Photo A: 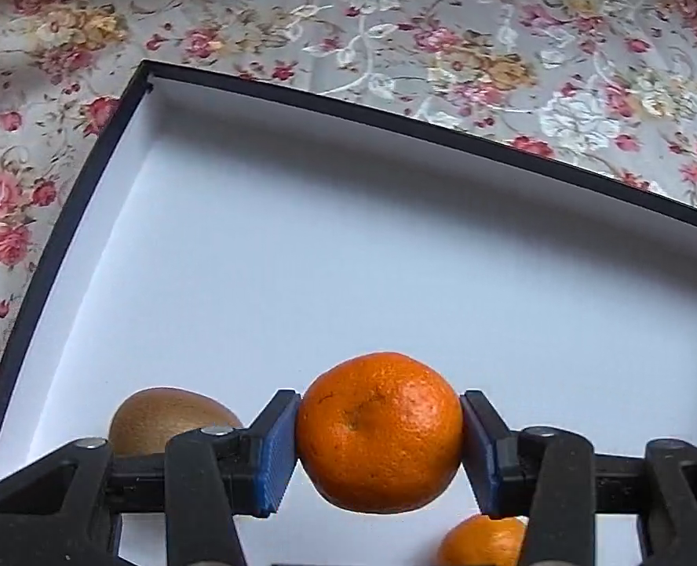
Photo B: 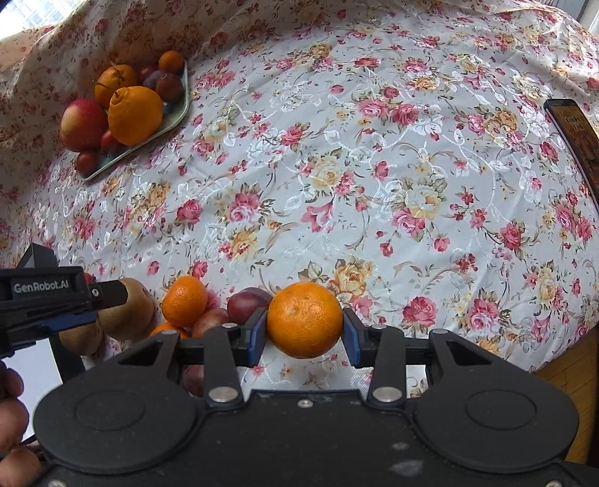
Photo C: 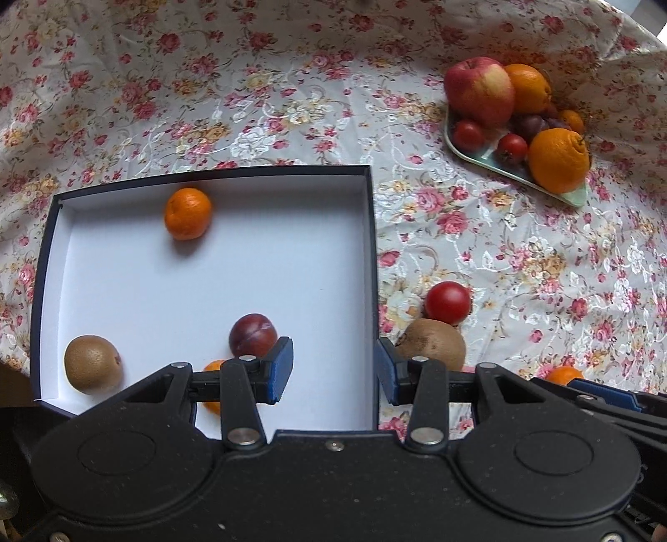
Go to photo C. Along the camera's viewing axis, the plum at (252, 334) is 0.200m out.
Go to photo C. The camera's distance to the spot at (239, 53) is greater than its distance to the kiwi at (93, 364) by 0.101m.
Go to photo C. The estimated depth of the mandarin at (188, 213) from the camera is 0.217m.
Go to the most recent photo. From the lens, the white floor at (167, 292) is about 0.234m away.
